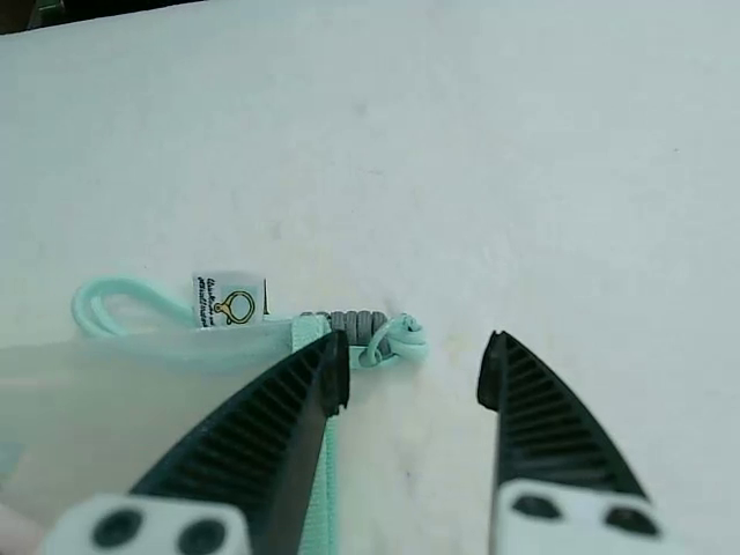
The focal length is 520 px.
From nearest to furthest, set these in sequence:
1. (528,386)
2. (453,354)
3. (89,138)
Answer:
(528,386)
(453,354)
(89,138)

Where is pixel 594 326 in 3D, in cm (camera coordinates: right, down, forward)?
(8.4, 1.9, 20.5)

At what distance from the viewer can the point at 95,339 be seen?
21.4cm

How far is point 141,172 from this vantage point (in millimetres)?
266

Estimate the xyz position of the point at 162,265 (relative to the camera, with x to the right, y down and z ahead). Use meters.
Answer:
(-0.099, -0.006, 0.236)

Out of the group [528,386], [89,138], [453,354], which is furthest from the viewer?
[89,138]

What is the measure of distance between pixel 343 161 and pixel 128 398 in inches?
5.60

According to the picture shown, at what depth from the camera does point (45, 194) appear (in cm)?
26.3

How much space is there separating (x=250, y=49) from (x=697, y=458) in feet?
0.982

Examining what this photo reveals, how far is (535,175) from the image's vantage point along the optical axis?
24.5 centimetres

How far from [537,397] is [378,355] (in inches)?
3.83

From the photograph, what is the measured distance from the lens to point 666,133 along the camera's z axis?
0.828ft

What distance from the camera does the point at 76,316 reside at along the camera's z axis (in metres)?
0.221

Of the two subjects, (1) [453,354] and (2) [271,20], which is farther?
(2) [271,20]

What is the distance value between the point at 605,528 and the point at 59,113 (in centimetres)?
33.0

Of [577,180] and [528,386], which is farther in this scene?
[577,180]

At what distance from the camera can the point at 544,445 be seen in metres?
0.093

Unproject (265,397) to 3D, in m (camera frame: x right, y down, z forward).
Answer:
(-0.024, 0.025, 0.107)

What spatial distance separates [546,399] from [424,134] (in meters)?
0.185

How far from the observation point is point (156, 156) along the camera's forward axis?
0.270 meters

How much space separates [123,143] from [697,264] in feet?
0.924

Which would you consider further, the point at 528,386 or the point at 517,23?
the point at 517,23

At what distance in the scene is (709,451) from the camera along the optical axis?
0.587 feet
